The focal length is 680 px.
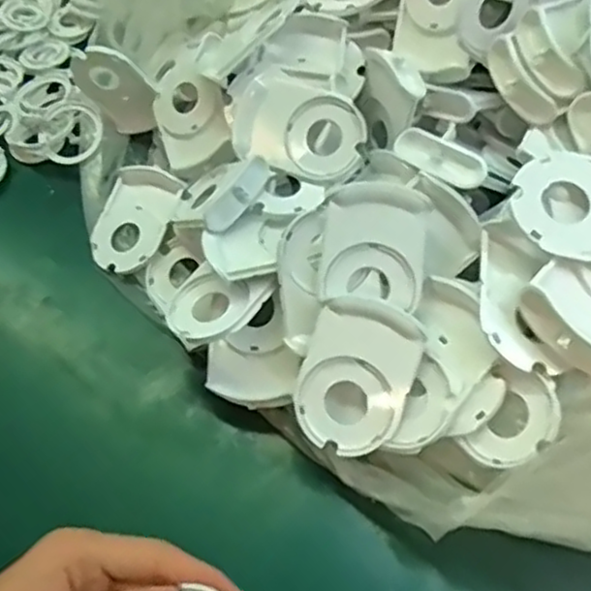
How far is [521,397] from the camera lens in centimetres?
36.5

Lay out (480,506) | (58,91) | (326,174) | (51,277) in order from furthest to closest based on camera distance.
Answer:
(58,91)
(51,277)
(326,174)
(480,506)

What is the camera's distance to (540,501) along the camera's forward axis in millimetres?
337

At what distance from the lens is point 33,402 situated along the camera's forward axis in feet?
1.460

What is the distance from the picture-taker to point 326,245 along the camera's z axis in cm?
38.7

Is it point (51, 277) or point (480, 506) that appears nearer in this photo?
point (480, 506)

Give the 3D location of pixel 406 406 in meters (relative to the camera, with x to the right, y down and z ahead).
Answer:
(0.059, 0.059, 0.383)

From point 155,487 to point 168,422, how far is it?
1.52 inches

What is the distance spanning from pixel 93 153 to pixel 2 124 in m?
0.088

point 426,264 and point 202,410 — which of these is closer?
point 426,264

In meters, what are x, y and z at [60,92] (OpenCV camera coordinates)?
(-0.202, -0.174, 0.559)

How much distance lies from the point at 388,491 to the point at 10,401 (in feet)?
0.811

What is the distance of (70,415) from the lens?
441 millimetres

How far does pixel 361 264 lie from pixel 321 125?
10.3 cm

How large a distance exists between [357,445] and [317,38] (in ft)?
0.878

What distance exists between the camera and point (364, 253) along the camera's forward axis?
1.277 ft

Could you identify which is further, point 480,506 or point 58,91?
point 58,91

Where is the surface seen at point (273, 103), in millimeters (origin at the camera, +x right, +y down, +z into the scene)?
(-14, -127, 439)

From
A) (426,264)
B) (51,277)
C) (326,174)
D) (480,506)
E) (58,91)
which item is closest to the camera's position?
(480,506)

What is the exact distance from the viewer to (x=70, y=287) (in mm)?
479

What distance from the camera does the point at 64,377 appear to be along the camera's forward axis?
0.454 metres

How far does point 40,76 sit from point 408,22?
0.322 m

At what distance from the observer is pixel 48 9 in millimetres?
614
